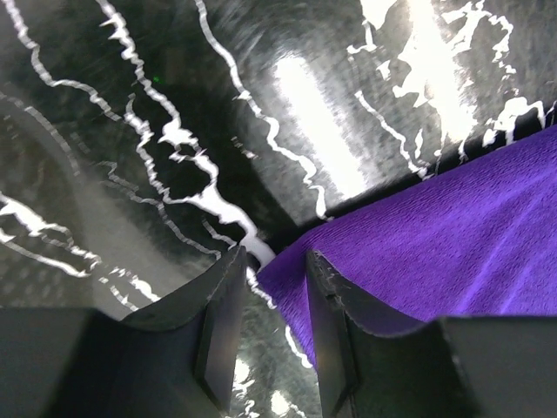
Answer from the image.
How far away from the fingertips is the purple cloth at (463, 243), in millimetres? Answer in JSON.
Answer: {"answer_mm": 91}
